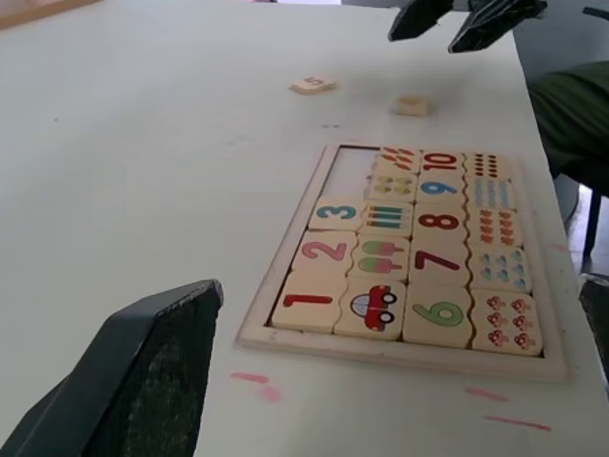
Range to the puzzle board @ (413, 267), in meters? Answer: 0.254 m
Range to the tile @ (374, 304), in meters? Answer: 0.232 m
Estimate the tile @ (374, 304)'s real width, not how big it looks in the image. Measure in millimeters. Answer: 27 mm
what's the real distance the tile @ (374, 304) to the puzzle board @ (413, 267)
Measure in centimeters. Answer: 3.3 cm
